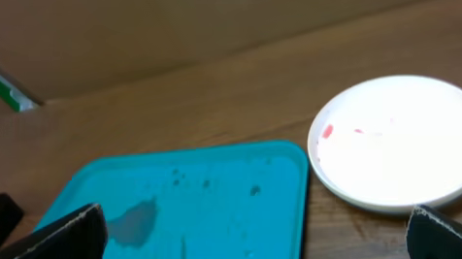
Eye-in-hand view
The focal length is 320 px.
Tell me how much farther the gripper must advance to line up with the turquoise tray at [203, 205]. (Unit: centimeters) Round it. It's 24cm.
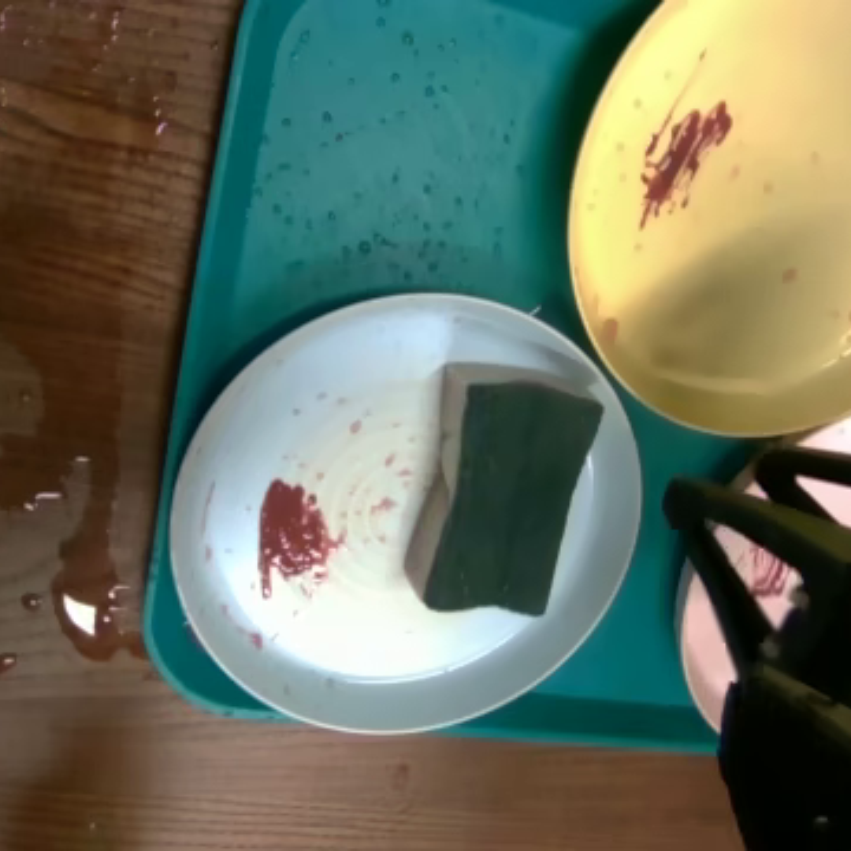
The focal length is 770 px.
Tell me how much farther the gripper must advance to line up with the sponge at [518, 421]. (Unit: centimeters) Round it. It's 18cm.
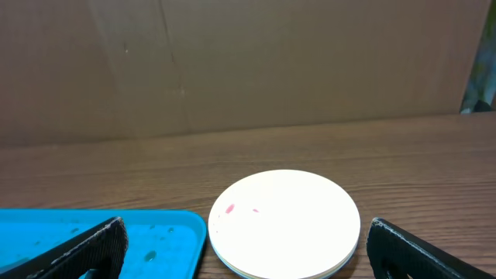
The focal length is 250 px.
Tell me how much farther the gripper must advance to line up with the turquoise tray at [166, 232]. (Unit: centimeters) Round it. It's 18cm.
